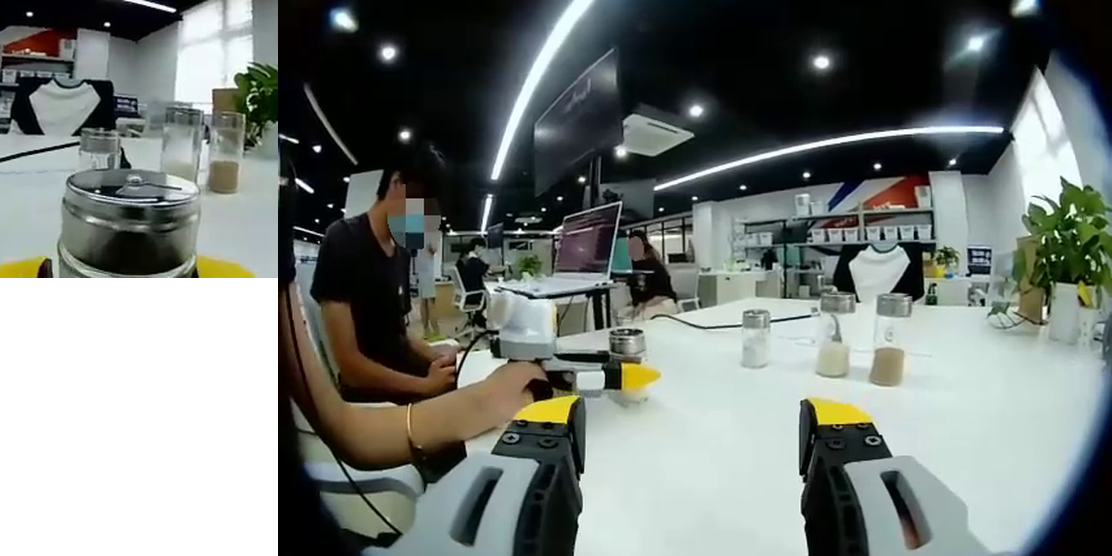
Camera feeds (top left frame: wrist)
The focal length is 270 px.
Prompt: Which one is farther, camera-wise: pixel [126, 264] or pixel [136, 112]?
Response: pixel [136, 112]

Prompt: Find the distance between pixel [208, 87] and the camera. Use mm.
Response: around 3802 mm

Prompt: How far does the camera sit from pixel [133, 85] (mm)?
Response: around 5736 mm

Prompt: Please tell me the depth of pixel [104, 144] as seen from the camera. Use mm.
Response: around 283 mm

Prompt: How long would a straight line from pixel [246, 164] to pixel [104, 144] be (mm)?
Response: around 551 mm

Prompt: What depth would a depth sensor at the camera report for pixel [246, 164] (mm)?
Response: around 712 mm

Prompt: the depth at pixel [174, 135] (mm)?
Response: around 360 mm

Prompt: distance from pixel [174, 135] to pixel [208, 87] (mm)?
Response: around 3652 mm

